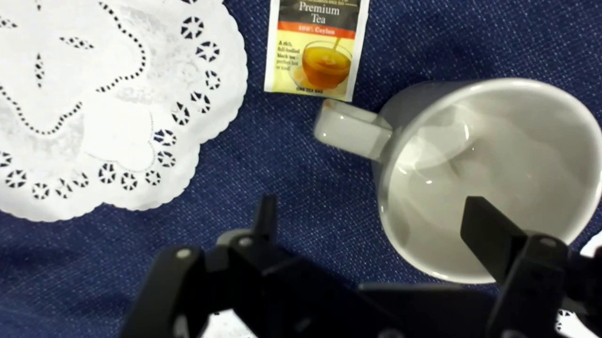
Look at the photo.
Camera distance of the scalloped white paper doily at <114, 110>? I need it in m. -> 0.22 metres
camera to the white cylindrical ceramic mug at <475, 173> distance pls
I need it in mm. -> 211 millimetres
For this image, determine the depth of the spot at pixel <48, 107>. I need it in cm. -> 22 centimetres
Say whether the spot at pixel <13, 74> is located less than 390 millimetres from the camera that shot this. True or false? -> true
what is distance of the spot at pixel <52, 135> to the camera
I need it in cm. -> 23 centimetres
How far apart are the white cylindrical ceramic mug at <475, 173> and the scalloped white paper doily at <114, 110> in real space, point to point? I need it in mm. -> 232 millimetres
